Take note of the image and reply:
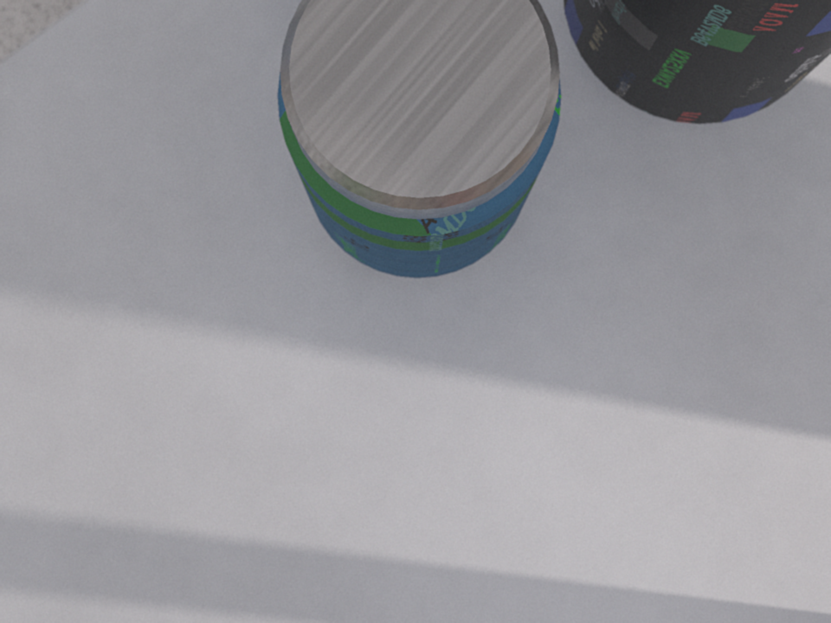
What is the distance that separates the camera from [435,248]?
0.945ft

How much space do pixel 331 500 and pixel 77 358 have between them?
0.08 m

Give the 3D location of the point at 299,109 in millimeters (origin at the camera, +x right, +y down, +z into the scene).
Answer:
(-23, -40, 250)

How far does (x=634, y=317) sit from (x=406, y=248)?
0.09 metres

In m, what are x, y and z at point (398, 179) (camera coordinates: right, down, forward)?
(-0.003, -0.026, 0.249)

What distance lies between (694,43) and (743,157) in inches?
2.82

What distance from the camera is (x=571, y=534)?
33.8 centimetres

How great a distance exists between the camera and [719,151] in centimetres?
34.9

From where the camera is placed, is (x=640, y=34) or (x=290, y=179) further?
(x=290, y=179)

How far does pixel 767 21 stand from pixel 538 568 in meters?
0.15

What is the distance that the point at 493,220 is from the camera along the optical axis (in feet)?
0.91

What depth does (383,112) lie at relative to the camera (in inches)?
9.85

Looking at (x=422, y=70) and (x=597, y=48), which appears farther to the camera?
(x=597, y=48)

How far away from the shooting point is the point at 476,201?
0.26m

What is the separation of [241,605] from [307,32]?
0.16 meters

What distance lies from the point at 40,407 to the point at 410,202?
144mm

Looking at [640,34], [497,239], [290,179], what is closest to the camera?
[640,34]

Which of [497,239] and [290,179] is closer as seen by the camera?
[497,239]

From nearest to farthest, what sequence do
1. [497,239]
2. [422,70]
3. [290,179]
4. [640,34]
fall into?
[422,70]
[640,34]
[497,239]
[290,179]

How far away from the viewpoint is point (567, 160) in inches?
13.71

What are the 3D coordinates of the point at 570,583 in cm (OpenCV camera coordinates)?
(4.1, 7.2, 33.7)

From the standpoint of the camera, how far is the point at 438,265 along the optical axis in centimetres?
31.6

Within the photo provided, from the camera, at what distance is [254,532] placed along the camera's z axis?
338 mm
